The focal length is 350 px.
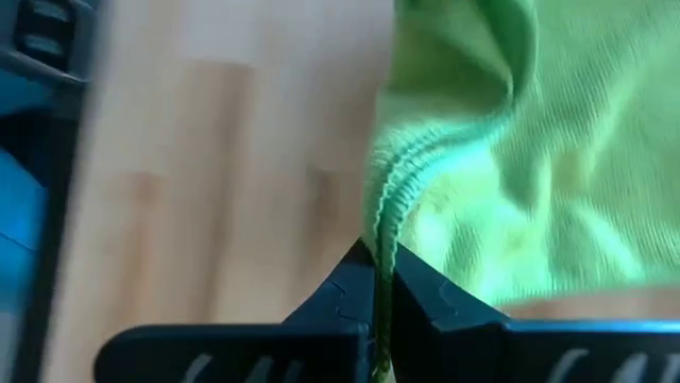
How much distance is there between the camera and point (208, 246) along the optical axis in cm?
19.0

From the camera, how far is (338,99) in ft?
0.629

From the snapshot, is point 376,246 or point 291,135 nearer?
point 376,246

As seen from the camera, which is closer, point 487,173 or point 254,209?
point 487,173

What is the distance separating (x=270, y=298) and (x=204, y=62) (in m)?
0.139

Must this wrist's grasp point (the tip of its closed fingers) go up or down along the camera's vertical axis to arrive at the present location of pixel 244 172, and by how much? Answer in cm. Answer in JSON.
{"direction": "up", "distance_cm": 3.0}

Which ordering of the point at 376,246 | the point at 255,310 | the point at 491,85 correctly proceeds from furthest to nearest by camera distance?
1. the point at 255,310
2. the point at 491,85
3. the point at 376,246

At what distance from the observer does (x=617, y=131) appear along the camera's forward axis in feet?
0.573

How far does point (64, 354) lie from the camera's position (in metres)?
0.192

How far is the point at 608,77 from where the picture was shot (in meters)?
0.172

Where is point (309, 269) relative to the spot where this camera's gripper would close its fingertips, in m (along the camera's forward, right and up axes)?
(0.077, -0.029, -0.023)

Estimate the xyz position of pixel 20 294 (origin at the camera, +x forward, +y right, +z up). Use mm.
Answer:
(196, -186, -58)

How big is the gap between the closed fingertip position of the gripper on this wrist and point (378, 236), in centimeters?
2.0

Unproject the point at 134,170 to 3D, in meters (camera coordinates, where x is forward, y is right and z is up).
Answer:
(0.197, -0.121, 0.013)

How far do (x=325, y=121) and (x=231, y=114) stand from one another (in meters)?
0.054

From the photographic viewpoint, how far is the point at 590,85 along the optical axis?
17.2 centimetres

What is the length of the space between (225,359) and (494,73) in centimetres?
16.1

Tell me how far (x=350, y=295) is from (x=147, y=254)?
168 millimetres

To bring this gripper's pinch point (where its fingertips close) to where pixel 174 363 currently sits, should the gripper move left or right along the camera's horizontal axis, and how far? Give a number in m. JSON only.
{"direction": "left", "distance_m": 0.028}

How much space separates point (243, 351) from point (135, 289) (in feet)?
0.633

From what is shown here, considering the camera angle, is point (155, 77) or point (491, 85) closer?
point (491, 85)

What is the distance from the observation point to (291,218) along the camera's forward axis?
189 mm

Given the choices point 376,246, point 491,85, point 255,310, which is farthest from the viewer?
point 255,310

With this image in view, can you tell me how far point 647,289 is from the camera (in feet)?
0.566

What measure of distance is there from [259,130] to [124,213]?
91 millimetres

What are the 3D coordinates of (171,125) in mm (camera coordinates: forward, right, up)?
(197, -99, 39)

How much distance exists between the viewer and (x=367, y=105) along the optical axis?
0.190 meters
